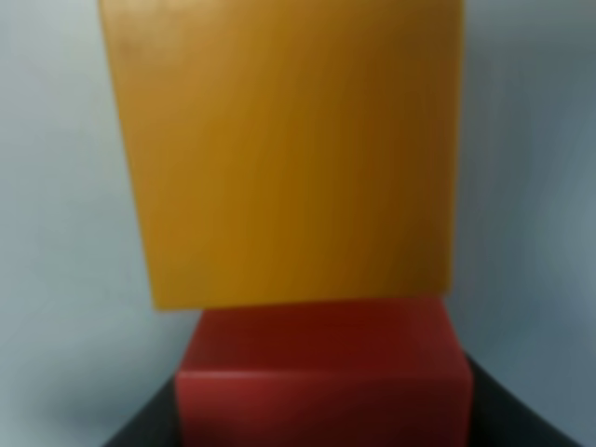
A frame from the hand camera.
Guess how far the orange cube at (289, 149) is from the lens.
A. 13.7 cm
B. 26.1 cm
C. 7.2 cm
C
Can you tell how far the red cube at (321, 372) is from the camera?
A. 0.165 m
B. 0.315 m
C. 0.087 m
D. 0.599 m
C
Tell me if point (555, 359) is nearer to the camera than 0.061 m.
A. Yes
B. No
B
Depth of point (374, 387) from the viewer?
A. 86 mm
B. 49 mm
A
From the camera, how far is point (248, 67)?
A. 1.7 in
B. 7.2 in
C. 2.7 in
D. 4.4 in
C
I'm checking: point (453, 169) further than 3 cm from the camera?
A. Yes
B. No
A
